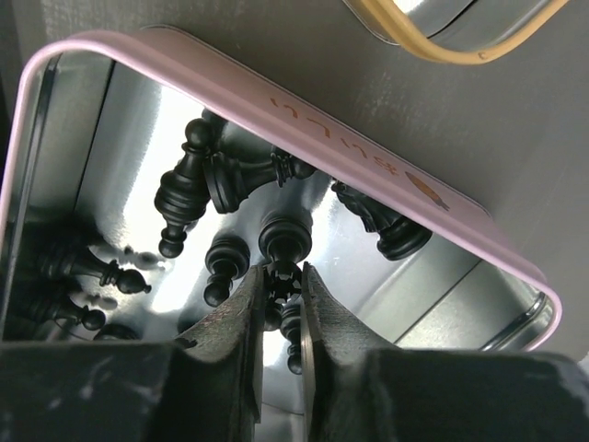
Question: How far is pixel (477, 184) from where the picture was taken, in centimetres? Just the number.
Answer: 16

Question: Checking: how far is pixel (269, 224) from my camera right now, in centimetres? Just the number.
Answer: 16

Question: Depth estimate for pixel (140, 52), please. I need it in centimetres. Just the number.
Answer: 9

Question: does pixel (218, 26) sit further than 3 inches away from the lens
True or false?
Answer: true

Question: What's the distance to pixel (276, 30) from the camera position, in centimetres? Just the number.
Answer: 13

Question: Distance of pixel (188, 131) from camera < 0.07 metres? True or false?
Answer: false

